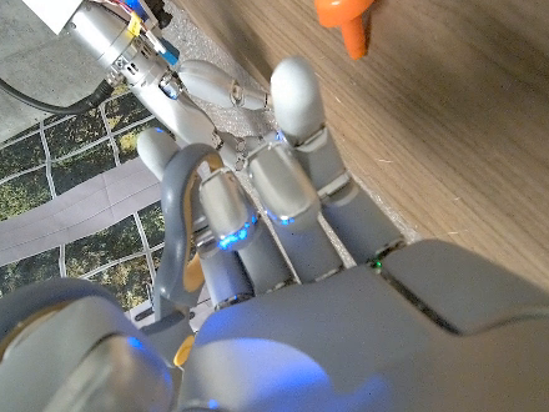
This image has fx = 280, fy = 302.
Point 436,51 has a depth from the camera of 0.175 metres.
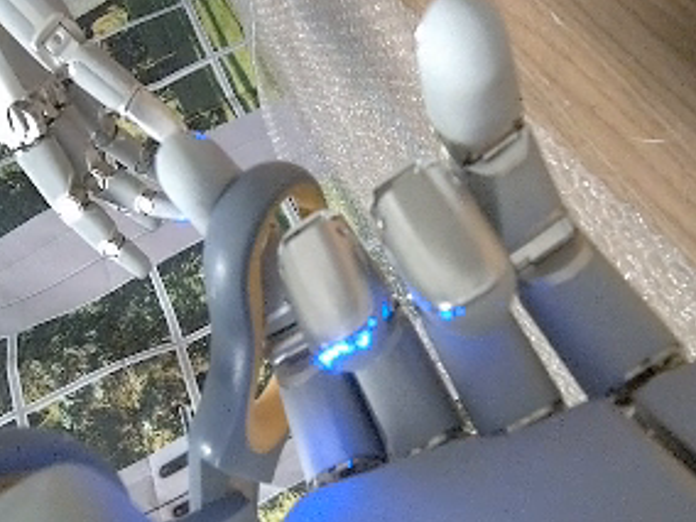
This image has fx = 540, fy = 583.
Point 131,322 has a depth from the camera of 0.706 metres.
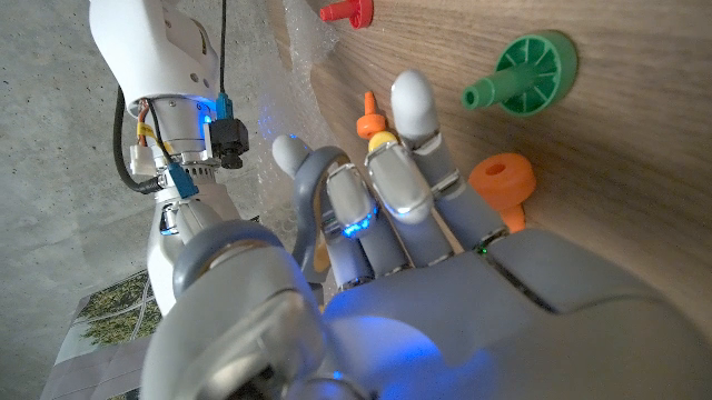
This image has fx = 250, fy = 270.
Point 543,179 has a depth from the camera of 0.149 metres.
